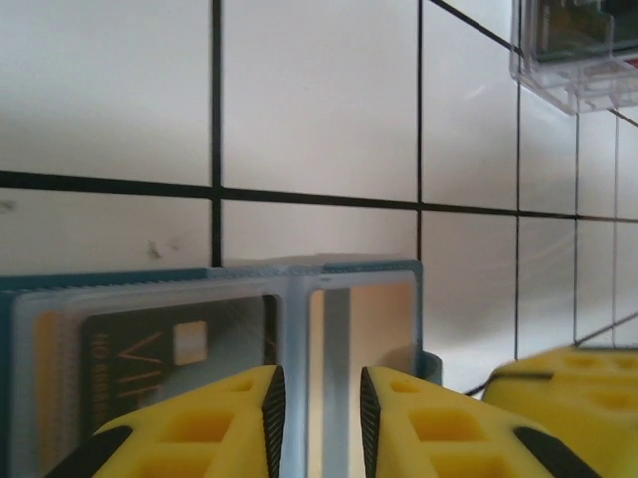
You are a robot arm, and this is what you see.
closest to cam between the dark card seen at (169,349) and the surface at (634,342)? the dark card seen at (169,349)
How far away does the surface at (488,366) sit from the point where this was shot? 22.6 cm
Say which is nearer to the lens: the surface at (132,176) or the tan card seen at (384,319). the surface at (132,176)
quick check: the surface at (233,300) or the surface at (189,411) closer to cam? the surface at (189,411)
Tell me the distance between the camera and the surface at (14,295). 8.7 cm
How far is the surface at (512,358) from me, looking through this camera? 24.4 cm
